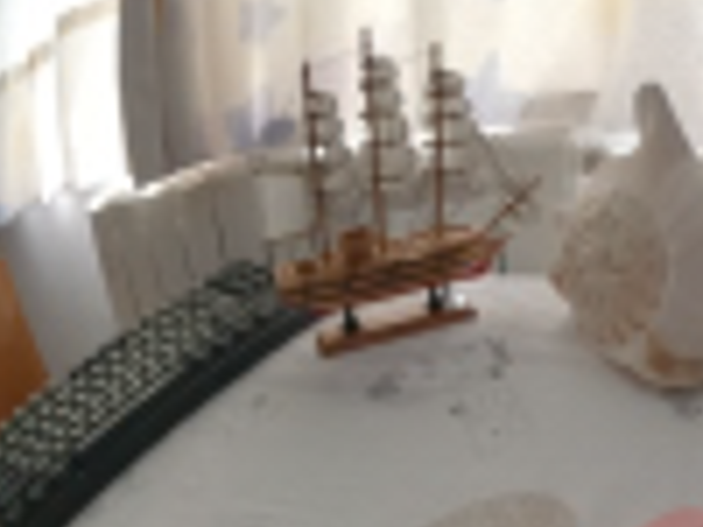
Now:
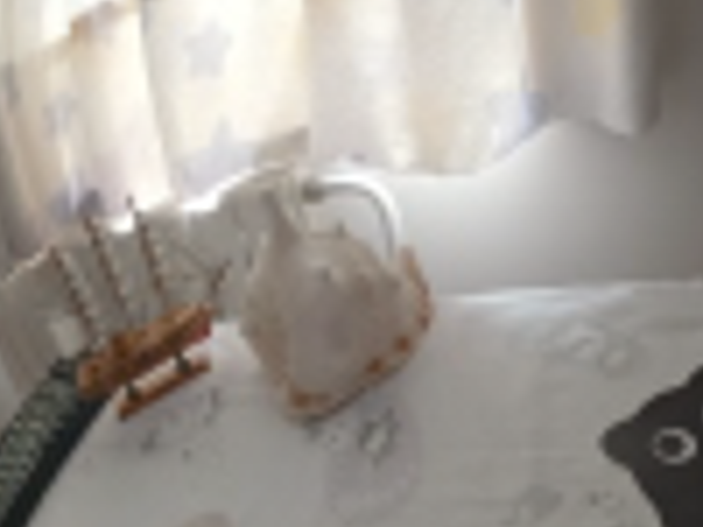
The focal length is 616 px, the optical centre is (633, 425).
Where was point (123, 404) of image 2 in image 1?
[332, 335]
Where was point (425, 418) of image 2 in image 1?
out of view
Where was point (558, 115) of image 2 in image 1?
out of view
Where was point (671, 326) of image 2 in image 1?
out of view
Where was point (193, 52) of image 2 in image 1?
out of view
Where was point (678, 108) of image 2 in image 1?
out of view
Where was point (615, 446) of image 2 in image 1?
out of view
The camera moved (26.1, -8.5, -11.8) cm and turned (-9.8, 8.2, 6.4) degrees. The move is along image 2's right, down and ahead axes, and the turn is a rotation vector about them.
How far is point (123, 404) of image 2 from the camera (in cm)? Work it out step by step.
In image 1: (332, 335)
Lens distortion: too large to triangulate
Estimated depth ≈ 49.6 cm
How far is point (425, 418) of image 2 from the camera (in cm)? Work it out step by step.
In image 1: out of view, so can't triangulate
Estimated depth ≈ 52.2 cm
